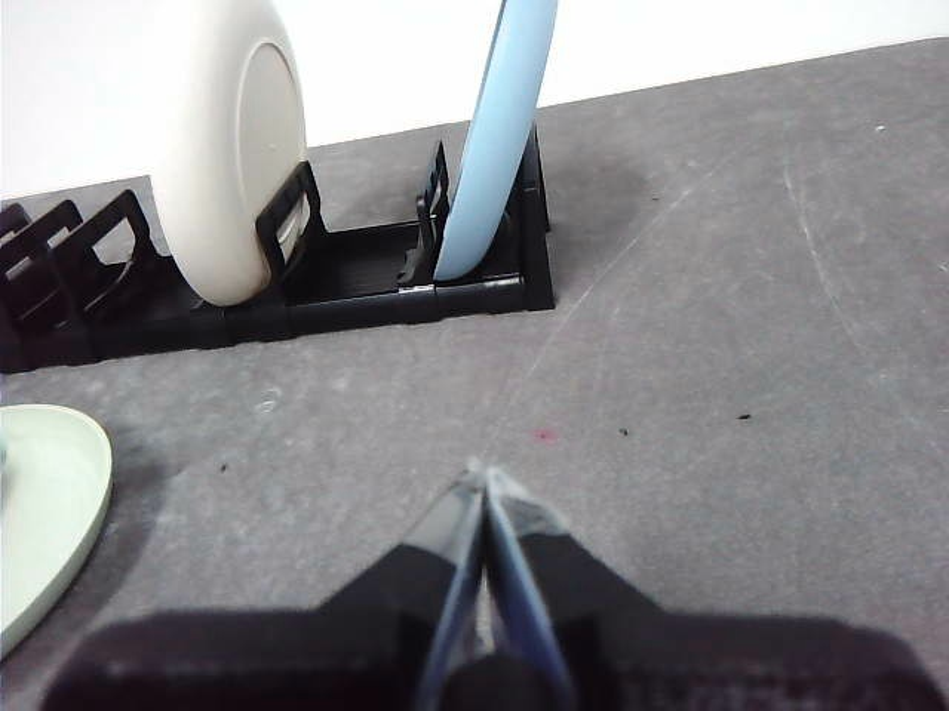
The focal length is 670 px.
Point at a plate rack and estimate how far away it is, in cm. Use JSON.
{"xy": [371, 273], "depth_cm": 45.9}
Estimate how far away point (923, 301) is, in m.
0.338
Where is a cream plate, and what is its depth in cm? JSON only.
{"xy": [232, 139], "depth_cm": 34.7}
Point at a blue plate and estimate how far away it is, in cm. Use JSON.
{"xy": [504, 134], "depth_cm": 31.5}
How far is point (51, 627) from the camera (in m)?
0.269
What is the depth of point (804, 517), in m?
0.247
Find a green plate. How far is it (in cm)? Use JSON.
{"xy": [52, 496], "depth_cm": 33.0}
